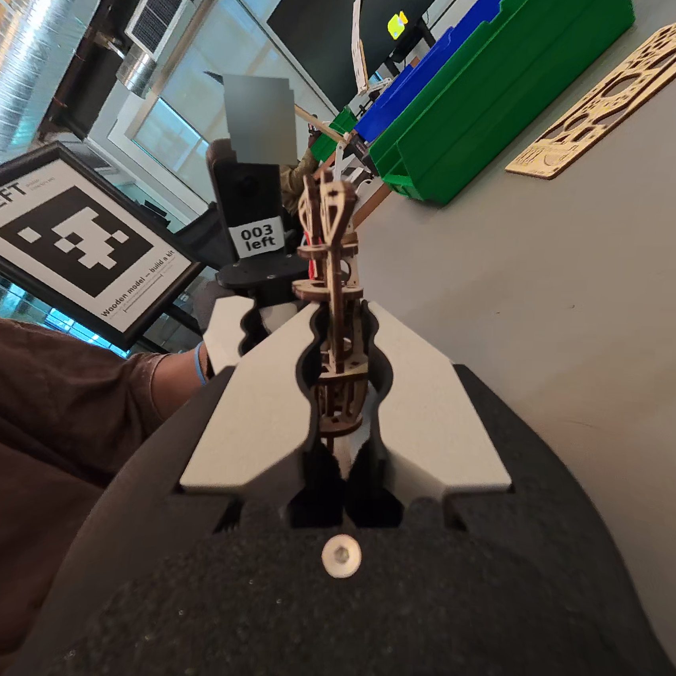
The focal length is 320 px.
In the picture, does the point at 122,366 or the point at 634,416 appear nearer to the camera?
the point at 634,416

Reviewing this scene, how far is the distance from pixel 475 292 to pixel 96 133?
5.875 m

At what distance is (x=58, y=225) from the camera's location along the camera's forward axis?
0.543 m

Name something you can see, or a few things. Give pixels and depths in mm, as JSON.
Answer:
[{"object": "punched-out plywood sheet", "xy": [626, 90], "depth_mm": 268}, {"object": "grey counter", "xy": [544, 325], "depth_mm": 191}, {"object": "wooden model", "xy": [336, 325], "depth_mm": 125}]

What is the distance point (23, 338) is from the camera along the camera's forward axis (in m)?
0.353

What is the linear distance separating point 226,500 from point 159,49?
4978 mm

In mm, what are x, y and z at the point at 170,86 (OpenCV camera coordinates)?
(-2248, -3380, 4348)

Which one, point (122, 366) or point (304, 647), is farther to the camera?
point (122, 366)

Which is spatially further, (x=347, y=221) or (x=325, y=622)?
(x=347, y=221)

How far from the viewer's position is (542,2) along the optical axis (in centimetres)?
31.7

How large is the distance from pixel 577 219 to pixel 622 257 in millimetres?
60

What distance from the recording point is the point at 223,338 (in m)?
0.173

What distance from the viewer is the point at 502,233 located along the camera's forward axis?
0.284 m

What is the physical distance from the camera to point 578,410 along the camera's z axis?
0.485 feet

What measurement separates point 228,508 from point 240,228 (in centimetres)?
21.7

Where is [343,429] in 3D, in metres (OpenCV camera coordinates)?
(0.002, 0.040, 0.138)

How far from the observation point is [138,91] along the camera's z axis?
375.7cm

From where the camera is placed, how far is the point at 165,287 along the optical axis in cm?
62.6
